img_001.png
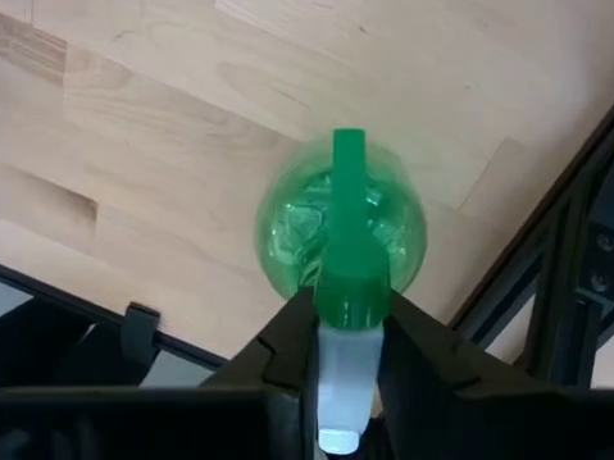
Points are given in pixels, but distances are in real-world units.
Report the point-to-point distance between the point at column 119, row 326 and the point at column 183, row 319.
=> about 2.3 inches
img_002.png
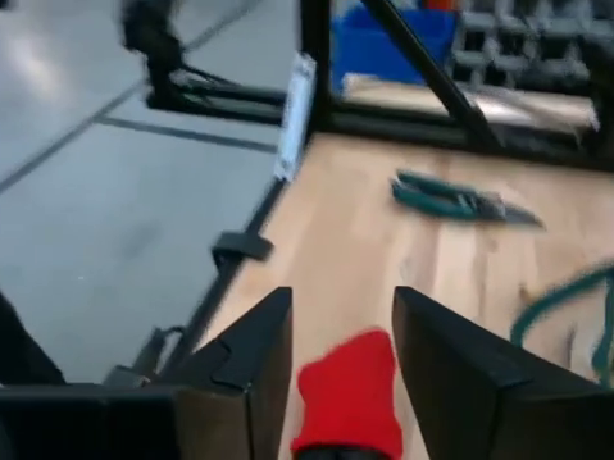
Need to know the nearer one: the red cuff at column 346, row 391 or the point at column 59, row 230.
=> the red cuff at column 346, row 391
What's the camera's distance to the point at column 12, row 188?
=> about 69.0 inches
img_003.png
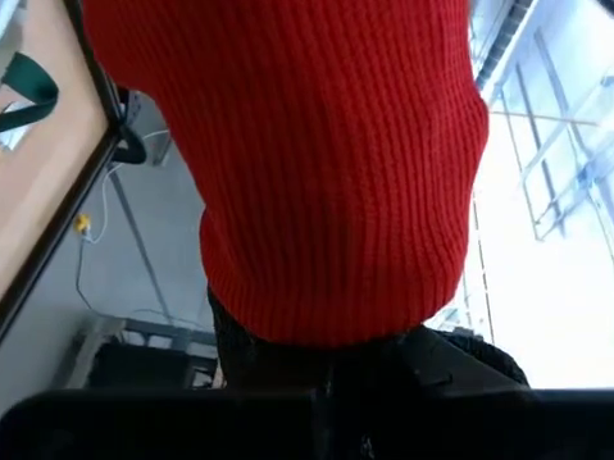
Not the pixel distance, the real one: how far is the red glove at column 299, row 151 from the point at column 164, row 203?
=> about 140.8 inches
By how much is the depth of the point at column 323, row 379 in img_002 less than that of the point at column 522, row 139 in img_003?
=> 141.1 inches
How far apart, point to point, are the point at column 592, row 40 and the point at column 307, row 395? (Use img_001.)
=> about 8.6 inches
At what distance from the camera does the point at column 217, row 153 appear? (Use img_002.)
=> about 74.9 inches
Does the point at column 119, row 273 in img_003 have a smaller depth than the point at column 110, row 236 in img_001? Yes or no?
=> no
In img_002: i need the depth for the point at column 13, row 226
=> about 62.1 inches
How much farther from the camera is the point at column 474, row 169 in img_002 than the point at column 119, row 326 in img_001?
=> 7.1 inches
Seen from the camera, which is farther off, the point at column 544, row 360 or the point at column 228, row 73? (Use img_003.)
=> the point at column 544, row 360
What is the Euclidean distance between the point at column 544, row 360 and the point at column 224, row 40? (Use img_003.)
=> about 142.9 inches
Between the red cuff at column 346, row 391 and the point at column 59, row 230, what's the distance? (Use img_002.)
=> about 63.9 inches
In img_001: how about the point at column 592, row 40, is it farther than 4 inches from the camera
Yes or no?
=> yes
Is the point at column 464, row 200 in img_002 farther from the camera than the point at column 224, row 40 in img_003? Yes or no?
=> yes
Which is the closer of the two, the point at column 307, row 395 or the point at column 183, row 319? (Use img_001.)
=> the point at column 307, row 395
